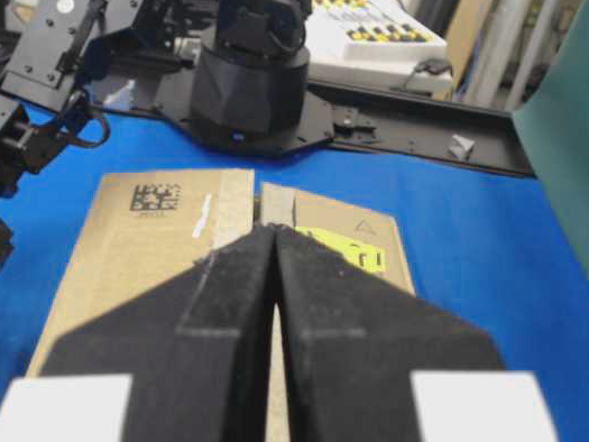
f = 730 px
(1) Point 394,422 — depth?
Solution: 6.8cm
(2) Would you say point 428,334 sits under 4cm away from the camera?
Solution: nope
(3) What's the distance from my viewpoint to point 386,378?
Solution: 7.2cm
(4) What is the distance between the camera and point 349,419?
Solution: 6.8cm
